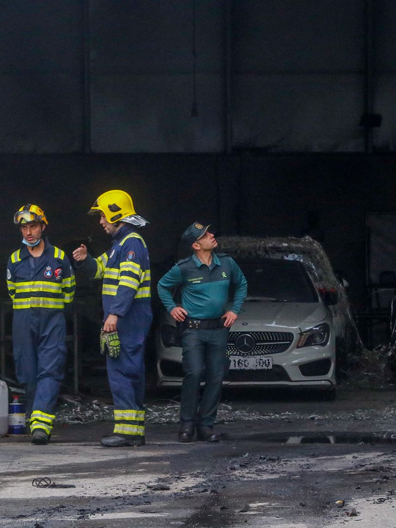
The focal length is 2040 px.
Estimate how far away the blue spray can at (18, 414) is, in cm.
1779.7
